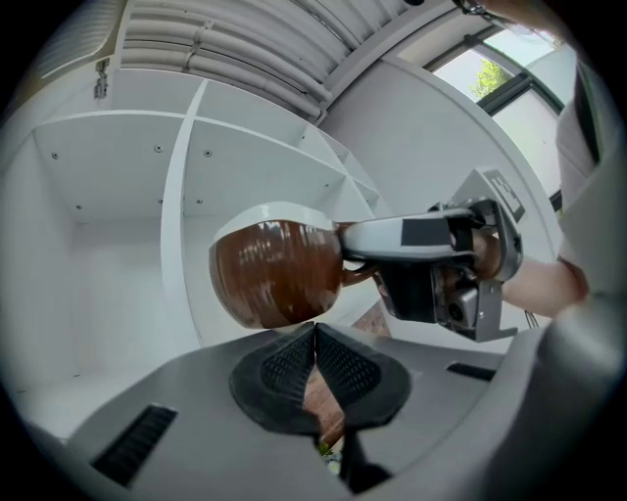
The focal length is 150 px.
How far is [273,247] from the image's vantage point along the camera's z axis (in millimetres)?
75

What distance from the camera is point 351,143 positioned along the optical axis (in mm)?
1031

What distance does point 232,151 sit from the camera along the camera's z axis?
8.54 inches

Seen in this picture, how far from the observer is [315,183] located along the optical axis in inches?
15.81

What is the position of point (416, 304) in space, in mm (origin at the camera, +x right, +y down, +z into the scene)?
(98, 52, 118)

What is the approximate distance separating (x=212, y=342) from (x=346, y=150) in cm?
93.8

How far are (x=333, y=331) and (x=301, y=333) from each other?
2.3cm

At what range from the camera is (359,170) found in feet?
2.28

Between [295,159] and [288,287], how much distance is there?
308mm

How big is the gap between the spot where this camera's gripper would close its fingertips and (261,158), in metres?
0.30

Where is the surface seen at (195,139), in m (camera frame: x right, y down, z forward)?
(-0.184, -0.173, 0.162)

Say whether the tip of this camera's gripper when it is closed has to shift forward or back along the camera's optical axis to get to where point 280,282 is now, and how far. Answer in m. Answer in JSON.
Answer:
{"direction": "back", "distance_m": 0.034}

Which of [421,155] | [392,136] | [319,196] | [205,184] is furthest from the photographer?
[392,136]

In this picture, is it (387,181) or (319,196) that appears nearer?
(319,196)

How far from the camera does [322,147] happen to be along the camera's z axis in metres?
0.47

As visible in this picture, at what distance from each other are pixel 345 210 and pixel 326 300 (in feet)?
1.26

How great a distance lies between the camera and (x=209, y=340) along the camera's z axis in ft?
0.77

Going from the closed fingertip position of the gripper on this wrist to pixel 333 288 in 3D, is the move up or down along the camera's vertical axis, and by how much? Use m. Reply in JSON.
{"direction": "up", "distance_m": 0.028}

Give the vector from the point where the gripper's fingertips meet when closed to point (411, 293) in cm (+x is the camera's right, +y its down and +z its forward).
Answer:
(8.4, -1.3, 1.0)

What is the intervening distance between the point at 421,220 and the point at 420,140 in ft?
3.57

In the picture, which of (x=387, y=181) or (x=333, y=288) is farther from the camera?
(x=387, y=181)

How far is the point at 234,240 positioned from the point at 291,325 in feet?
0.23

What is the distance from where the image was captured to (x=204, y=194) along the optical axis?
27.1 centimetres

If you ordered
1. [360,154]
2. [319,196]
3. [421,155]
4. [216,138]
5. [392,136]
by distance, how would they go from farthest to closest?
[360,154] → [392,136] → [421,155] → [319,196] → [216,138]

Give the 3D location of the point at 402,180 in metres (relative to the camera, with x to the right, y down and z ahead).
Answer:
(0.570, -0.442, 0.813)

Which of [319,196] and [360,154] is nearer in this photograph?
[319,196]

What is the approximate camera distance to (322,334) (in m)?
0.10
